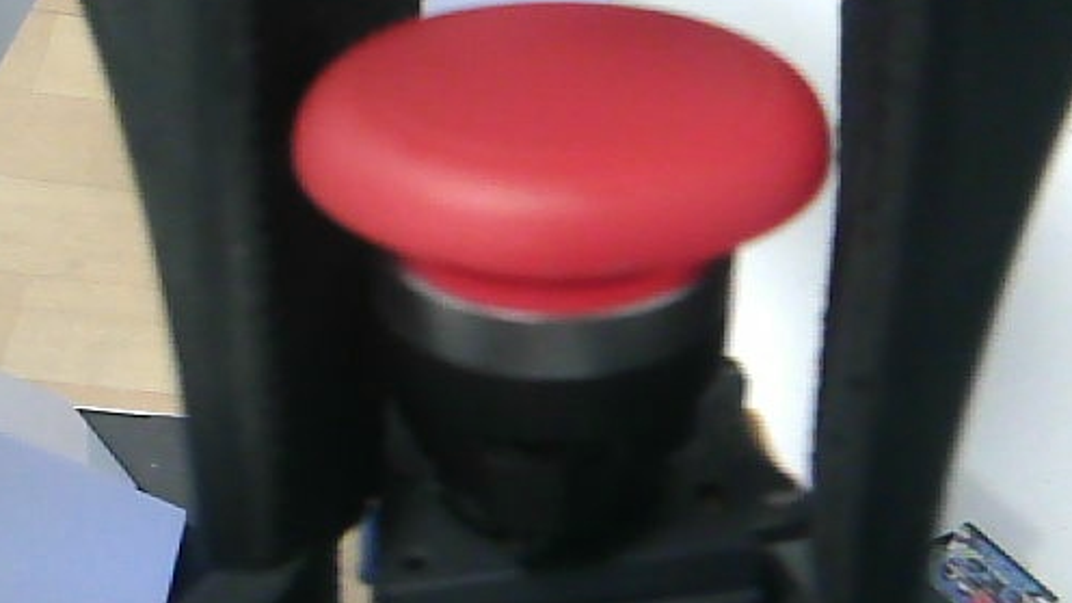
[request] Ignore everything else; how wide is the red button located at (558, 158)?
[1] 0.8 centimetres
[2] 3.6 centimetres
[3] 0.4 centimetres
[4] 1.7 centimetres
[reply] [2] 3.6 centimetres
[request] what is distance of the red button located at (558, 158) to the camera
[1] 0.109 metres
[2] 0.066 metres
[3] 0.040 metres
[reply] [2] 0.066 metres
